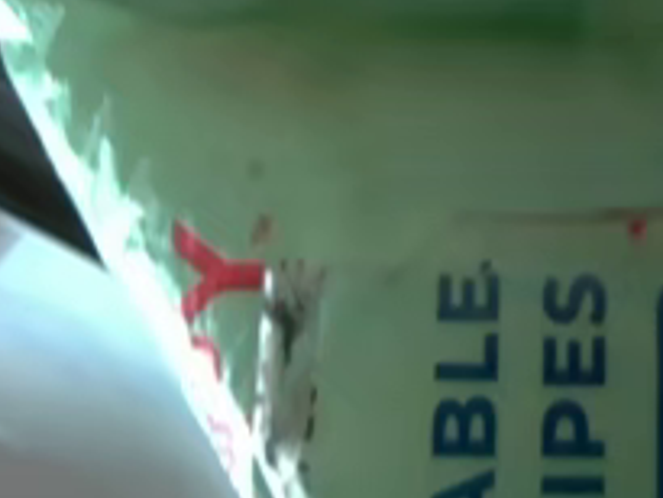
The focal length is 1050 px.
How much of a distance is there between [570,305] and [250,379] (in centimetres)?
2.3

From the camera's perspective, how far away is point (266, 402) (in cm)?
7.6

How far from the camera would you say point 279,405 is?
75mm

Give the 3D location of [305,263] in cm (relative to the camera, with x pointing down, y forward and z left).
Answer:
(0.1, 7.9, 0.1)

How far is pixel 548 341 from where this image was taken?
0.068 metres

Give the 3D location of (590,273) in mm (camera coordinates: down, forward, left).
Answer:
(2, 70, -17)

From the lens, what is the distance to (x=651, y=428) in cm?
6.5

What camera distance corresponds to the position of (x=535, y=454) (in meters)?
0.066

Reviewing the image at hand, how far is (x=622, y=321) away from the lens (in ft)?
0.222

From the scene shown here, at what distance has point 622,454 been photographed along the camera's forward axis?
2.56 inches

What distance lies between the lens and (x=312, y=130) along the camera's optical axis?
0.277ft

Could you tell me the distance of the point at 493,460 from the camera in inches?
2.62

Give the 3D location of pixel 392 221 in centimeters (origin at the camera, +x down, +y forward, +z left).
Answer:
(-0.2, 7.9, -0.5)
